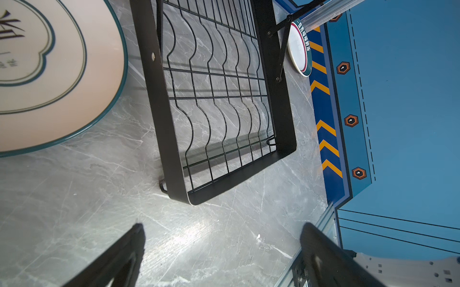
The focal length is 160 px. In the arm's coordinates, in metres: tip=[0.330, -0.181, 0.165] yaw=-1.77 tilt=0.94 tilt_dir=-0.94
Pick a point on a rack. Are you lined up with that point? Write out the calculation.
Rack: at (164, 111)
Where the gripper would land if lowered straight down: (145, 199)
Offset right in the image ~ -0.007 m, after correcting for the viewing angle (in raw pixels, the point is right of the landing spot)
Offset up in the image ~ 0.090 m
Image right, in the arm's axes = (cos(yaw), sin(yaw)) = (cos(-1.77), sin(-1.77)) = (-0.198, -0.980)
Image up, in the arm's axes = (-sin(yaw), cos(yaw)) = (0.980, -0.198)
Move = offset right * image right + offset up * image up = -0.007 * (-0.198, -0.980) + 0.090 * (0.980, -0.198) = (0.090, -0.011) m
Target = tip + move = (0.330, -0.181) + (0.090, -0.011) = (0.420, -0.192) m
Distance to move = sqrt(0.090**2 + (-0.011)**2) = 0.091 m
Lined up (within 0.02 m)? 0.091 >= 0.02, so no
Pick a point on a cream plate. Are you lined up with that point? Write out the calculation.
Cream plate: at (62, 74)
Where the gripper would land if lowered straight down: (145, 199)
Offset right in the image ~ -0.089 m
Offset up in the image ~ 0.125 m
Image right, in the arm's axes = (cos(yaw), sin(yaw)) = (cos(-1.77), sin(-1.77)) = (-0.198, -0.980)
Image up, in the arm's axes = (-sin(yaw), cos(yaw)) = (0.980, -0.198)
Move = offset right * image right + offset up * image up = -0.089 * (-0.198, -0.980) + 0.125 * (0.980, -0.198) = (0.140, 0.062) m
Target = tip + move = (0.330, -0.181) + (0.140, 0.062) = (0.470, -0.119) m
Distance to move = sqrt(0.140**2 + 0.062**2) = 0.153 m
Lined up (within 0.02 m)? 0.153 >= 0.02, so no
